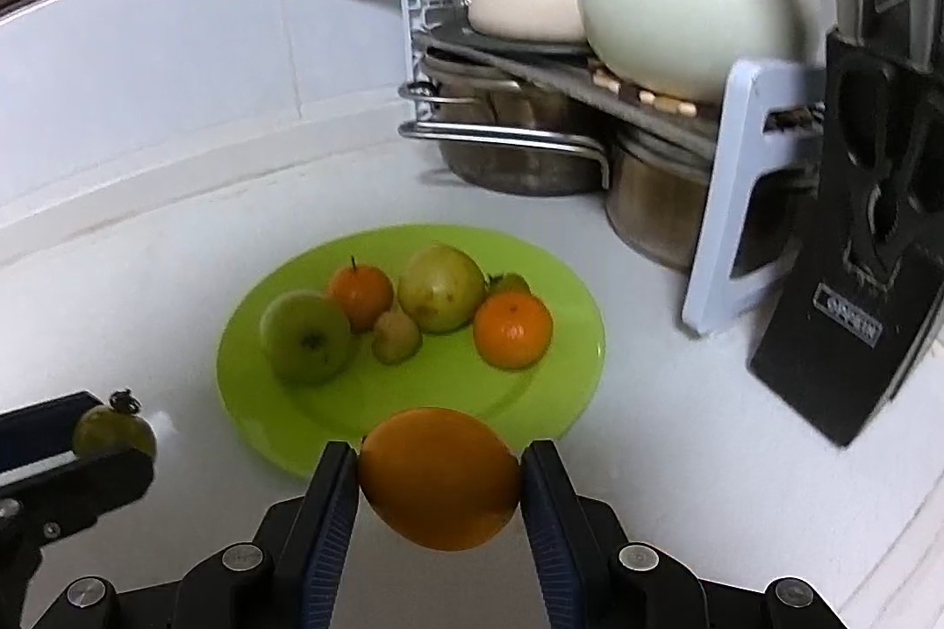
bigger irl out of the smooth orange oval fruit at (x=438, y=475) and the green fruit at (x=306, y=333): the green fruit
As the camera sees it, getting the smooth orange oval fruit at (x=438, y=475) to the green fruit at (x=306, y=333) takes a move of 68 mm to the left, 22 mm up and 164 mm forward.
